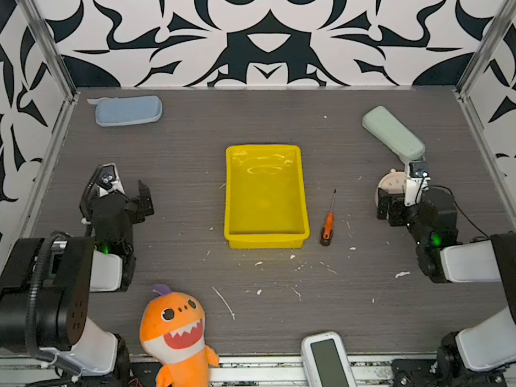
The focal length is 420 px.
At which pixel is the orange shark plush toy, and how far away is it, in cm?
(172, 325), 74.2 cm
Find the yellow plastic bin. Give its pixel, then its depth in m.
(265, 207), 0.992 m
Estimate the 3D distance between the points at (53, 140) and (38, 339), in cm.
83.7
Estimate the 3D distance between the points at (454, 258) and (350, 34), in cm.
67.6
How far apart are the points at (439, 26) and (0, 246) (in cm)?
122.0
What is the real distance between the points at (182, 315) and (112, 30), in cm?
75.9
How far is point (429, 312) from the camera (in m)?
0.835
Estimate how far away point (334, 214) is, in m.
0.965
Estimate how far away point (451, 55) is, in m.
1.197
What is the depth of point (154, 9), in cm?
108.0
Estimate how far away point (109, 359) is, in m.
0.639
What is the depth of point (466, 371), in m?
0.645
